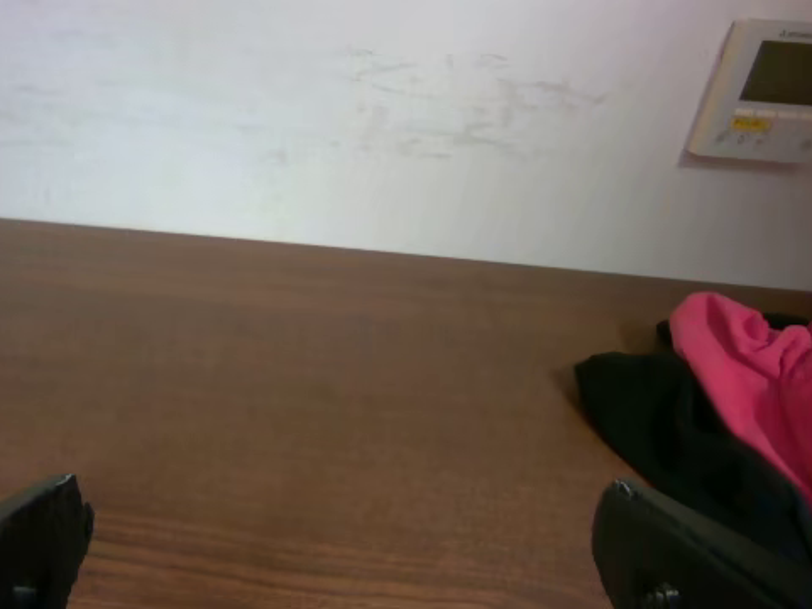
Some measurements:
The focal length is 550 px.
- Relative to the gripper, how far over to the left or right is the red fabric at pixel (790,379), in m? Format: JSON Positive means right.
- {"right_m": 0.30}
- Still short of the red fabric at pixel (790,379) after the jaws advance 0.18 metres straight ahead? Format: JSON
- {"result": true}
